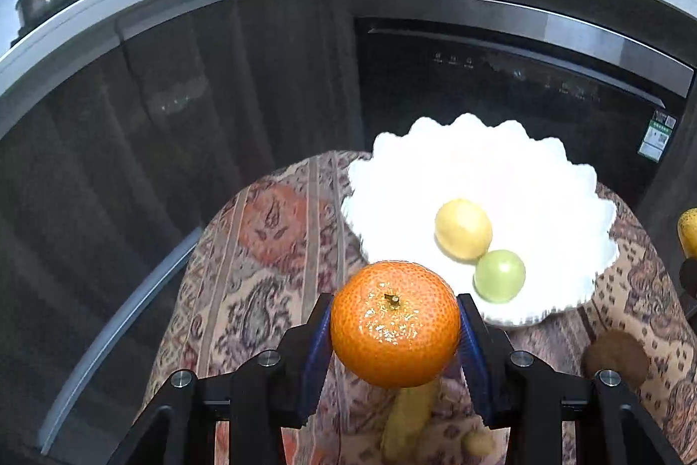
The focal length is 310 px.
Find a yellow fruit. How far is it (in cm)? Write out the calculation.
Location: (463, 231)
Endpoints: (463, 198), (463, 260)
Size in pixels = 260 − 198 = 62 px
Physical size ≈ 5.9 cm
Depth = focal length × physical size / size in pixels = 310 × 5.9 / 62 = 29.5 cm
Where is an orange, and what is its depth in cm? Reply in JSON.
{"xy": [397, 315], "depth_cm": 9.0}
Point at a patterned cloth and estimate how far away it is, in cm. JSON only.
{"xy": [279, 245], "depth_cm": 33.7}
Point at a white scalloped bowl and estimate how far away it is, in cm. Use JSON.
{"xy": [541, 204], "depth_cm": 34.2}
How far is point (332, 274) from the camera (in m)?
0.310
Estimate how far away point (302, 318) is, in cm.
27.4
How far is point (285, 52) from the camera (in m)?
0.451
